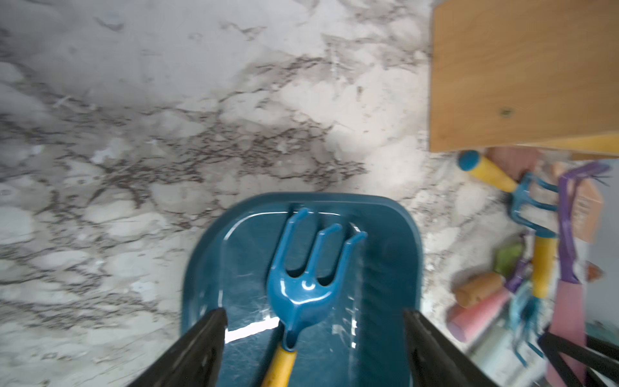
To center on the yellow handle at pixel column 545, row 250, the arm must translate right.
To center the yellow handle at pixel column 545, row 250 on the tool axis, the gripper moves 342 millimetres to the right and 121 millimetres down.
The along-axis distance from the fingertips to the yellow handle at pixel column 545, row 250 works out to 188 millimetres.
